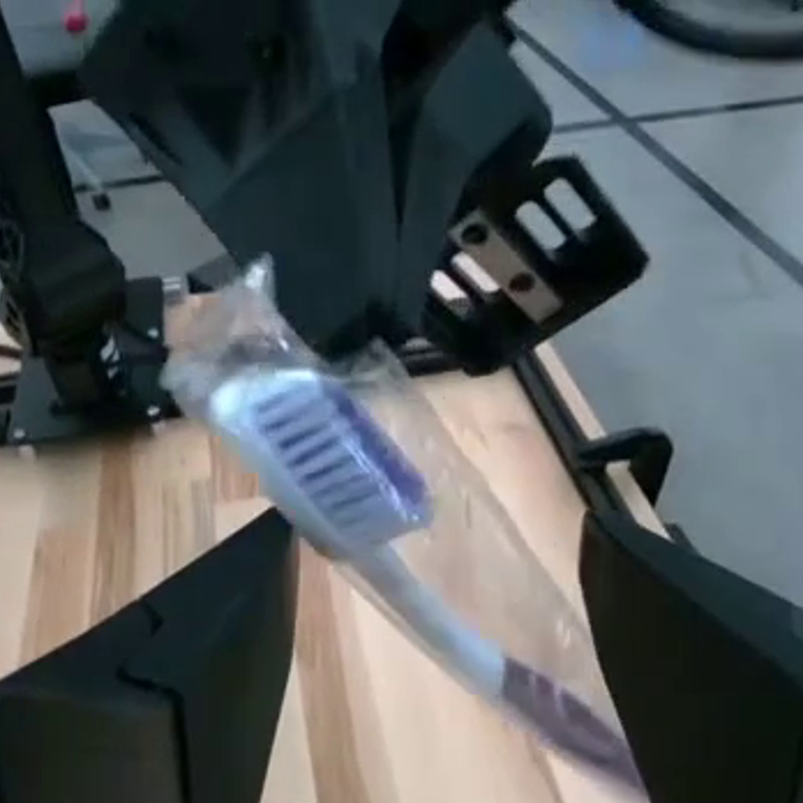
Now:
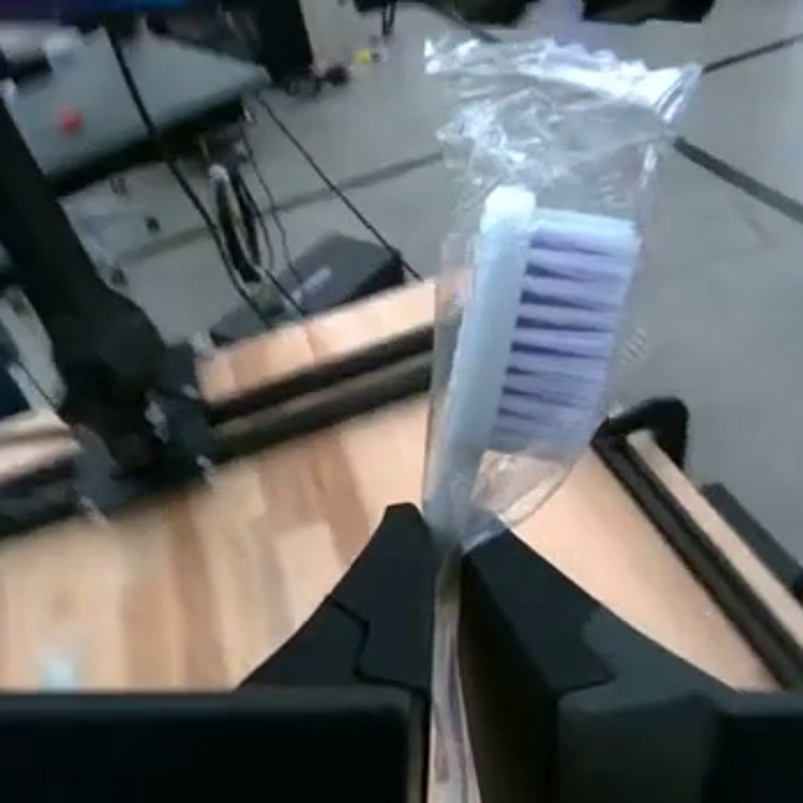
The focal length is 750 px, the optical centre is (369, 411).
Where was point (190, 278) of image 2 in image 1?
[178, 216]
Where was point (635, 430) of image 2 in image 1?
[615, 459]
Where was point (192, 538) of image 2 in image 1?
[126, 491]
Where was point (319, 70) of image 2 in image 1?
hidden
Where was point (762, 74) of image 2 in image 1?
[784, 125]
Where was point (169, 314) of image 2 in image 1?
[145, 251]
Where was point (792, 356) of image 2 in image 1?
[763, 408]
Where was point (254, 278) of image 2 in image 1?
hidden
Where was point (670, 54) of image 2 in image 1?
[699, 86]
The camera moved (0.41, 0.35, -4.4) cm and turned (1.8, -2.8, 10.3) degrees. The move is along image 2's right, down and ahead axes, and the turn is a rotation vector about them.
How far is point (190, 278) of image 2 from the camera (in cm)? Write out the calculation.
In image 1: (178, 216)
Lens distortion: small
Without the rotation = (178, 216) rotated by (-1.8, 2.8, -10.3) degrees = (189, 276)
Disparity in y = 276 − 278 = -2 px, too small to triangulate
Depth by eye ≈ 271.7 cm
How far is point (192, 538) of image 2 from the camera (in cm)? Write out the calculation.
In image 1: (126, 491)
Lens distortion: small
Without the rotation = (126, 491) rotated by (-1.8, 2.8, -10.3) degrees = (185, 552)
Disparity in y = 552 − 538 = 14 px
Pixels from centre = 552 − 411 = 141 px
Depth = (focal length × move down − pixels from centre × move ahead) / disparity = (750 × 0.35 − 141 × (-4.4)) / 14 = (262.5 − (-620.4)) / 14 = 882.9 / 14 = 63.1 cm
